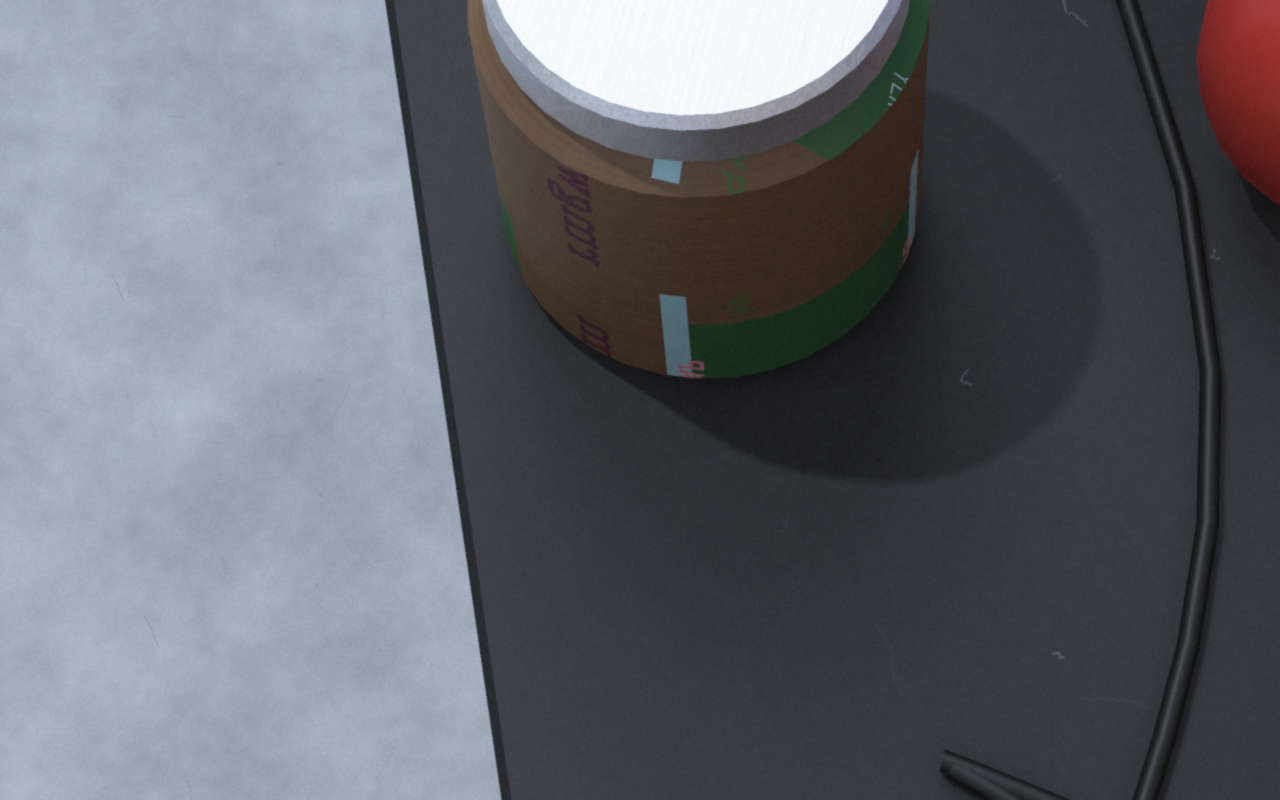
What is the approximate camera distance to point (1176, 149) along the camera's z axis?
0.677m

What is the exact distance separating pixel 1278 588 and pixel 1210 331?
56mm

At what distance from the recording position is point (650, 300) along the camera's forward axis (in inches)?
24.82

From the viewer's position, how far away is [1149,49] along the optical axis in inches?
27.10

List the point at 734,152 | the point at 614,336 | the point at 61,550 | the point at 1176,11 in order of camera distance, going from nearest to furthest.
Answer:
the point at 734,152 → the point at 614,336 → the point at 1176,11 → the point at 61,550

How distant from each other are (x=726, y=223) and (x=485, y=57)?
0.054 metres

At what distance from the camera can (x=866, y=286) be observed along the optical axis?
2.134ft

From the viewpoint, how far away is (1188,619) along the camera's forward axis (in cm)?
63.2

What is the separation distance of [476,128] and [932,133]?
97 mm

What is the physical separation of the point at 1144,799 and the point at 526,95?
176mm

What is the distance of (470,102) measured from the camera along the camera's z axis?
69.6 centimetres

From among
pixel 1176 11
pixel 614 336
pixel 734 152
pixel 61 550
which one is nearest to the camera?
pixel 734 152

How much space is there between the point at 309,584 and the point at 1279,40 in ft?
3.084

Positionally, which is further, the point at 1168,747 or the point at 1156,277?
the point at 1156,277

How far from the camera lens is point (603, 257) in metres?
0.621

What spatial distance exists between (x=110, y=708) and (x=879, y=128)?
0.955 m

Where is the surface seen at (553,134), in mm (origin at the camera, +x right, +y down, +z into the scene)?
(-16, -48, 596)

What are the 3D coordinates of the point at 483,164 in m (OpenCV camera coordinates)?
(-0.033, -0.050, 0.689)

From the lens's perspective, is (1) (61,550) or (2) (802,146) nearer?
(2) (802,146)

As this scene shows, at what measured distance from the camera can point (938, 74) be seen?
2.274 feet

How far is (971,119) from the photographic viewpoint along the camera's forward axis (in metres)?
0.688

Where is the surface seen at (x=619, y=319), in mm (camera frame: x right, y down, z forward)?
(-4, -16, 643)
